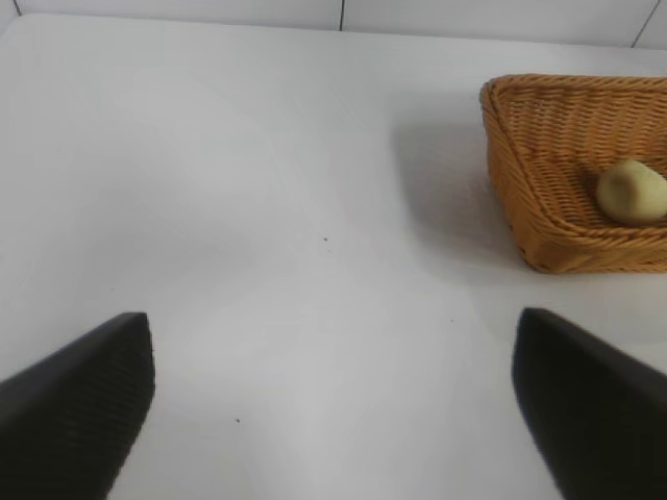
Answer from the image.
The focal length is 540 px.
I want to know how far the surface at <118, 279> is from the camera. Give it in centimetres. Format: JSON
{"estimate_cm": 41.0}

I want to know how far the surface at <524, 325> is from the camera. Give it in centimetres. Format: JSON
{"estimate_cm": 11.9}

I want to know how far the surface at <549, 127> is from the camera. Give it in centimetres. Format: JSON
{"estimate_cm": 52.6}

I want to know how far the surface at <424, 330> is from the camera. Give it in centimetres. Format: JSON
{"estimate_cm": 40.2}

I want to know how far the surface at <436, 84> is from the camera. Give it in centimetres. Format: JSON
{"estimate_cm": 62.1}

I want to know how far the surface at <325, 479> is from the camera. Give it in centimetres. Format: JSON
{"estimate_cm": 32.5}

